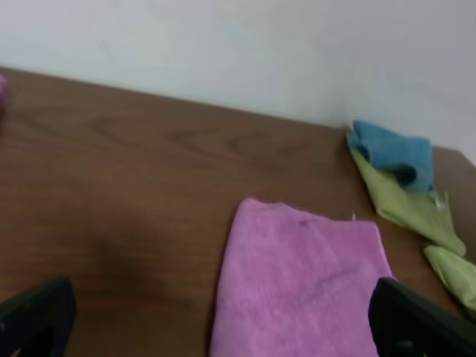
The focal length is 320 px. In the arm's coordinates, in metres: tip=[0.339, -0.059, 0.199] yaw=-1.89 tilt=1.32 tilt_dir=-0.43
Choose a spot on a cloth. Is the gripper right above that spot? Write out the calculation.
Cloth: at (301, 278)
Going straight down, the gripper lands: below the picture
Gap right in the picture ≈ 0.184 m
Gap up in the picture ≈ 0.156 m
Picture right, in the arm's axes = (cos(yaw), sin(yaw)) = (cos(-1.89), sin(-1.89)) = (-0.314, -0.949)
Picture up, in the arm's axes = (-sin(yaw), cos(yaw)) = (0.949, -0.314)
Move = gap right · picture right + gap up · picture up = 0.184 · (-0.314, -0.949) + 0.156 · (0.949, -0.314) = (0.090, -0.224) m
New position = tip + move = (0.339, -0.059) + (0.090, -0.224) = (0.429, -0.283) m
Distance to move = √(0.090² + (-0.224)²) = 0.241 m
Lined up (within 0.02 m)? 0.241 ≥ 0.02, so no
